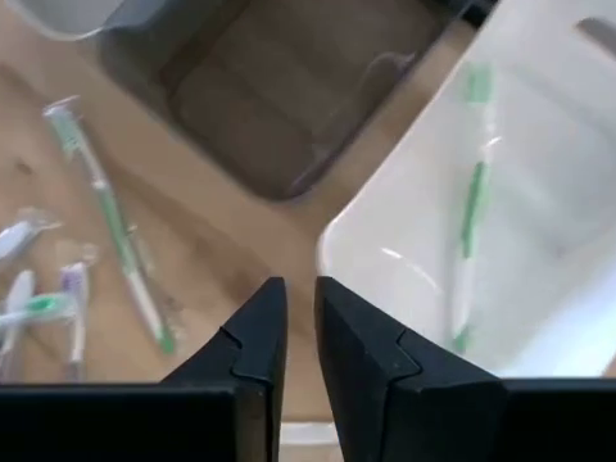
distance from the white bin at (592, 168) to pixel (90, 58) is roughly 34.8 centimeters
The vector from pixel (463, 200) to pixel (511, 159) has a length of 4.1 centimeters.
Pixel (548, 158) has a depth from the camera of 28.2 centimeters.
